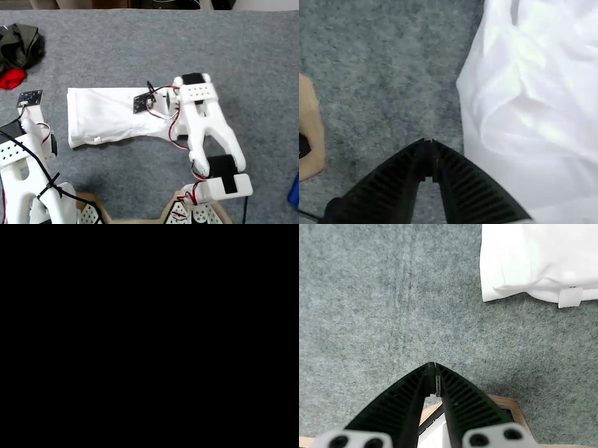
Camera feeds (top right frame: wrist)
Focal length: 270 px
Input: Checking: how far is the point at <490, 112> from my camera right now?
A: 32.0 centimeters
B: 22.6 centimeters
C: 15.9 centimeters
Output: C: 15.9 centimeters
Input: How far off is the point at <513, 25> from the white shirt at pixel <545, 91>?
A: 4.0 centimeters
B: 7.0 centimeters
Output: A: 4.0 centimeters
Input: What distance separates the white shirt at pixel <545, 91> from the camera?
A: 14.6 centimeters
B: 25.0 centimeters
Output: A: 14.6 centimeters
